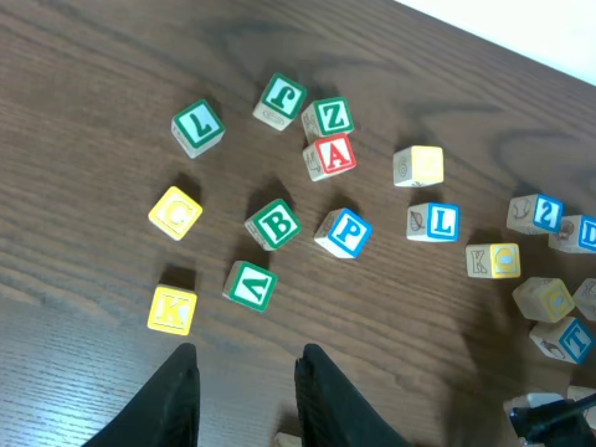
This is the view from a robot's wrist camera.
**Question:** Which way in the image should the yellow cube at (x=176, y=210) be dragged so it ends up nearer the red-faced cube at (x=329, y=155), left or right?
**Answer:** Right.

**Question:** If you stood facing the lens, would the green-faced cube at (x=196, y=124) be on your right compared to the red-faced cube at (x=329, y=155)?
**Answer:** Yes.

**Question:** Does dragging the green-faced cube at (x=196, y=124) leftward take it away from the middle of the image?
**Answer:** Yes.

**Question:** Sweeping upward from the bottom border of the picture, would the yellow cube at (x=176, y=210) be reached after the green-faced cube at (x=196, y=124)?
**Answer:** No.

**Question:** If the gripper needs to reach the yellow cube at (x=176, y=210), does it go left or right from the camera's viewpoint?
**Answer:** Left.

